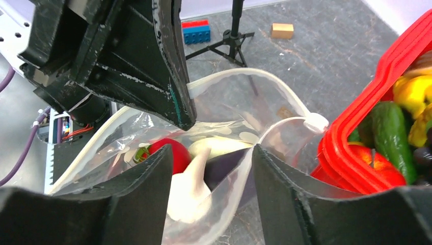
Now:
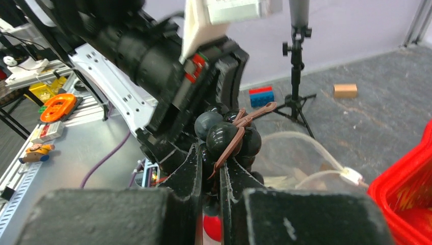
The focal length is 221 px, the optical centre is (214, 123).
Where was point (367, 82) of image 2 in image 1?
[301, 23]
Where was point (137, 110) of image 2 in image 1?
[17, 35]
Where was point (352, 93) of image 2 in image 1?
[288, 34]
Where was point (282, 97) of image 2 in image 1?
[219, 34]
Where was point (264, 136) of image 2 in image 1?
[201, 77]
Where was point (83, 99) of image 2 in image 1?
out of view
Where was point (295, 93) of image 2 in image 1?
[235, 27]
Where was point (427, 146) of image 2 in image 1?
[381, 82]
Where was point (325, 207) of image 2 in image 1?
on the gripper
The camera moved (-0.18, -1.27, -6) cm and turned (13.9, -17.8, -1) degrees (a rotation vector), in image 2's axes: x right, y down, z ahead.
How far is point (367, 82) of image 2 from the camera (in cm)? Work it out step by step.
Same point in image 1: (301, 23)
Lens distortion: small
With the camera's turn undone = (301, 23) rotated by (-13.9, 17.8, 1) degrees = (384, 72)
Parallax in x = 384 − 367 = 17 px
Pixels from centre = 384 − 214 = 170 px
Depth = (focal length × move right − pixels from centre × move ahead) / parallax = (221 × (-0.18) − 170 × (-6)) / 17 = (-39.78 − (-1020)) / 17 = 980.22 / 17 = 57.7 cm
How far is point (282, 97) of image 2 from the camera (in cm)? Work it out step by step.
Same point in image 1: (219, 34)
Lens distortion: small
With the camera's turn undone = (219, 34) rotated by (-13.9, 17.8, 1) degrees = (289, 90)
Parallax in x = 289 − 282 = 7 px, too small to triangulate
Depth ≈ 61.7 cm
